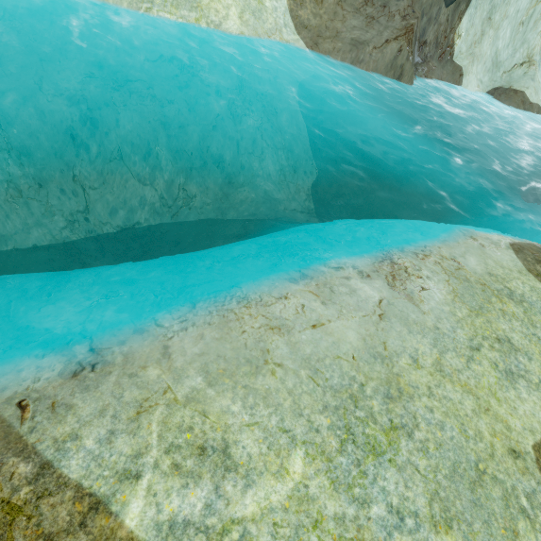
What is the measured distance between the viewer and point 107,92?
38.1 feet

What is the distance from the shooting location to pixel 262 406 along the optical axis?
4.03 m

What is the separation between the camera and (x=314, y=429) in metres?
4.05

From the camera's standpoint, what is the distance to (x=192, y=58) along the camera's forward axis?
12.8 metres

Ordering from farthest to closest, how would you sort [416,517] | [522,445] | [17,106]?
[17,106], [522,445], [416,517]

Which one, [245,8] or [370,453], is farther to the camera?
[245,8]

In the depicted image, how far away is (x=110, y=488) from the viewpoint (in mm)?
3040

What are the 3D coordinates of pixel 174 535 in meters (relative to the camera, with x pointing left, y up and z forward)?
(0.95, -2.62, 2.97)

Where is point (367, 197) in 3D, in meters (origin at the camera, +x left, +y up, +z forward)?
(-5.68, 4.26, 17.80)

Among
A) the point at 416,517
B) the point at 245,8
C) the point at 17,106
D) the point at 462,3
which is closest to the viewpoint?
the point at 416,517

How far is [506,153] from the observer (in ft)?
66.1

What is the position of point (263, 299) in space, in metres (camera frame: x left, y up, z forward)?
(0.12, -0.52, 5.40)

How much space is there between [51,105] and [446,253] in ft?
46.2

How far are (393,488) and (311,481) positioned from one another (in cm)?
113

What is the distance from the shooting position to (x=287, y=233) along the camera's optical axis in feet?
26.2

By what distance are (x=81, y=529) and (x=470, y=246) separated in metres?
9.43

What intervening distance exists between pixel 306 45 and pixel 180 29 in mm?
6188

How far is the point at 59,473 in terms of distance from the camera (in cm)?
302

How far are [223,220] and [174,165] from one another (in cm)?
312

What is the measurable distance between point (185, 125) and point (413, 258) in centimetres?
1061

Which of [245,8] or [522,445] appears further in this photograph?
[245,8]

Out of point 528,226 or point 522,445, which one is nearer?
point 522,445

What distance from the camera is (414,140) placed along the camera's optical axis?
1792cm
